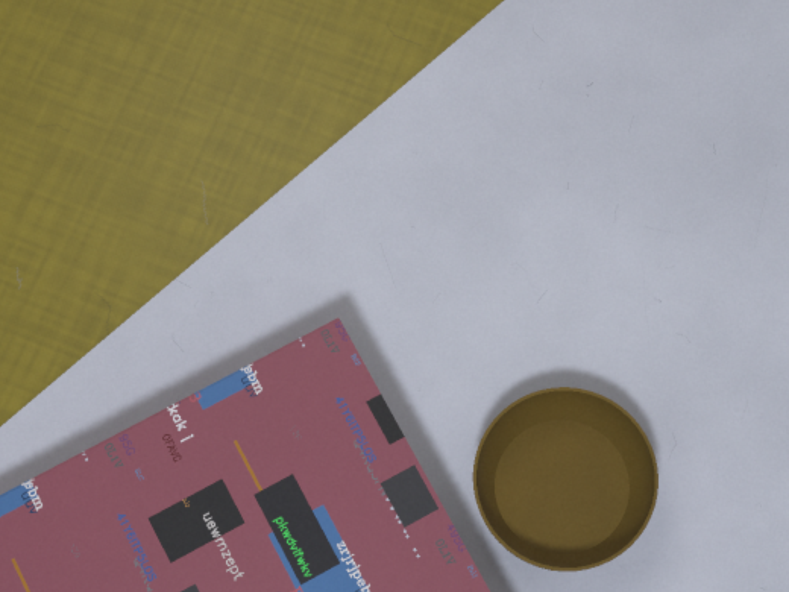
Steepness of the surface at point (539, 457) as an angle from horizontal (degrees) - 0 deg
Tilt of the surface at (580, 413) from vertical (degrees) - 30 deg
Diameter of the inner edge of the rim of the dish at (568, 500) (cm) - 5.5 centimetres
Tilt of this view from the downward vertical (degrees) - 16 deg
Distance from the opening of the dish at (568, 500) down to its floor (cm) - 1.6 centimetres
